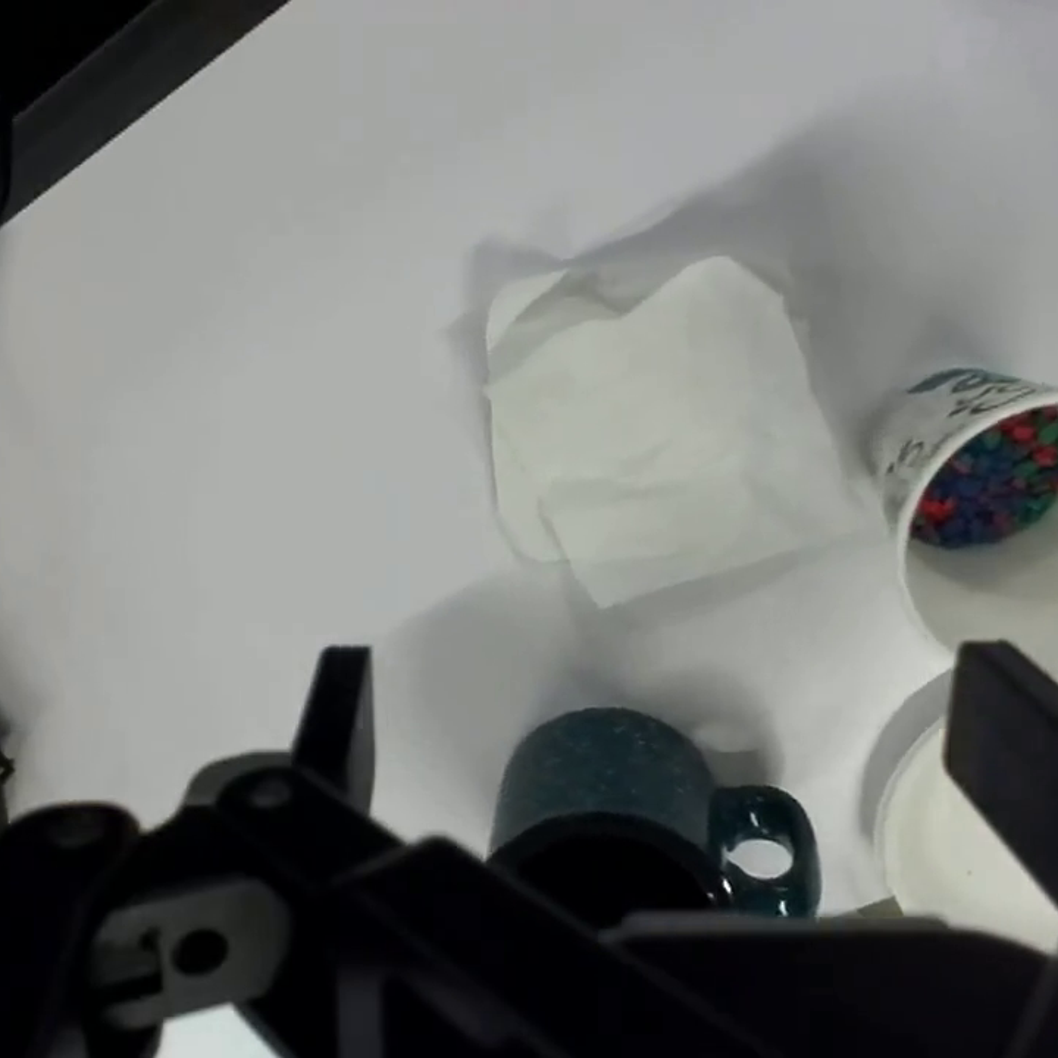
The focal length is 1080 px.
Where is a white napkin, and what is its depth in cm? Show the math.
Location: (669, 460)
Endpoints: (496, 463), (807, 375)
Size in the image = sqrt((807 - 496)^2 + (463 - 375)^2) = 323 px
Actual size: about 12.4 cm
Distance from the camera = focal length * actual size / size in the image = 1080 * 12.4 / 323 = 41.5 cm
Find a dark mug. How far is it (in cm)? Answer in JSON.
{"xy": [616, 828], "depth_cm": 37.9}
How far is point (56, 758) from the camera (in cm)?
52.7
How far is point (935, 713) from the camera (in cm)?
45.5
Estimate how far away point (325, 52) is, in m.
0.390
